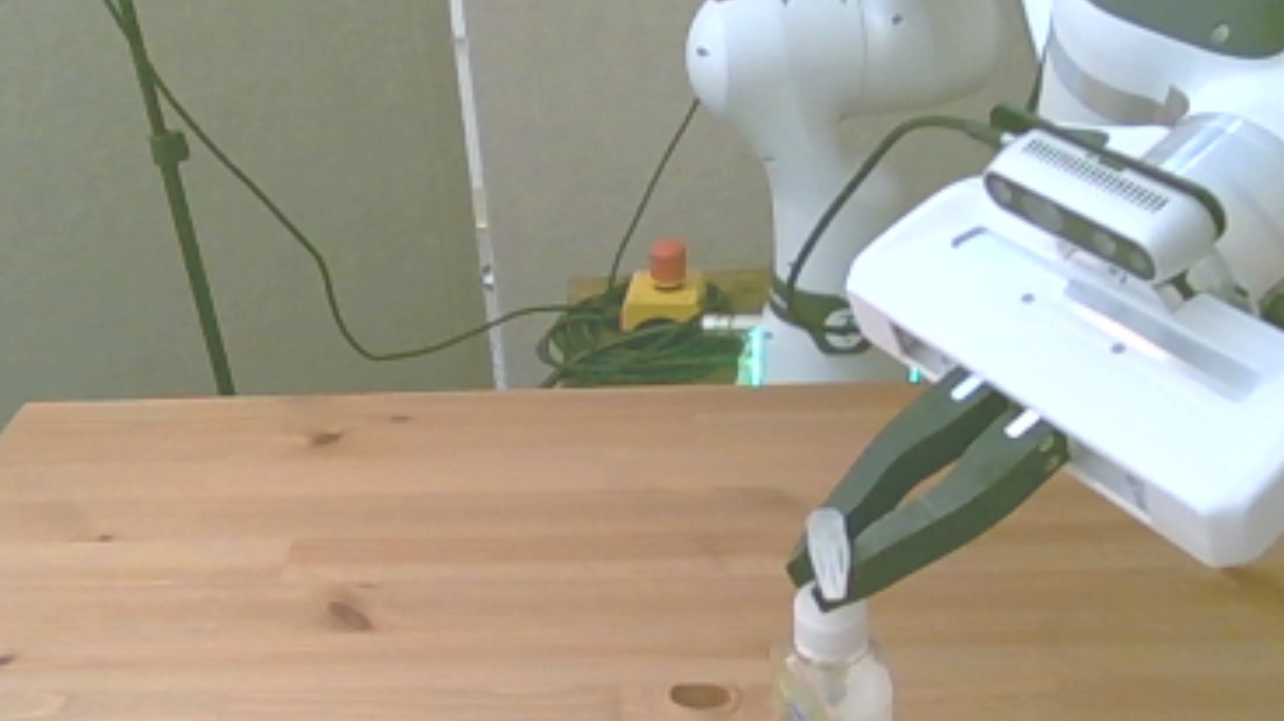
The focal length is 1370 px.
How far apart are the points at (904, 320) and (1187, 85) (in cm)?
13.6
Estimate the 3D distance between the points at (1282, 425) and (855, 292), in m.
0.179
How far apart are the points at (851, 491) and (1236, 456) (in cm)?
13.0
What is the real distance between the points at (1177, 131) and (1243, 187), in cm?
4.2
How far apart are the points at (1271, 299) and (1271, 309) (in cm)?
0.4
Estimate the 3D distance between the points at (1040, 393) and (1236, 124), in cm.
12.2
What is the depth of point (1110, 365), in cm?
48.1
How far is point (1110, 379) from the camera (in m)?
0.477
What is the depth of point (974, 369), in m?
0.509
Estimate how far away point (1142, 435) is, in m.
0.457
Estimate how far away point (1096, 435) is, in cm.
46.6
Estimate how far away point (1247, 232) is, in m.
0.475
